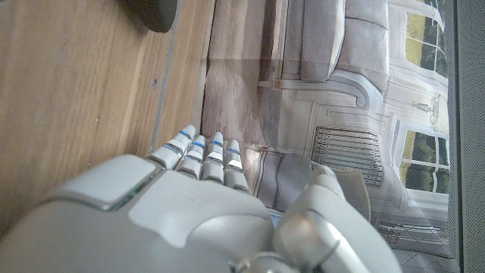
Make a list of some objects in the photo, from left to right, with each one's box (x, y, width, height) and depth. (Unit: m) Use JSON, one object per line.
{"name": "gray fabric panel", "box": [256, 152, 27, 56], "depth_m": 0.487}
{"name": "gray fabric panel", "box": [275, 154, 36, 58], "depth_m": 0.525}
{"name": "gray fabric panel", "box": [283, 0, 22, 80], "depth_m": 0.493}
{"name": "gray fabric panel", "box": [301, 0, 45, 82], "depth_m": 0.487}
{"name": "gray fabric panel", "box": [336, 19, 53, 74], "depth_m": 0.486}

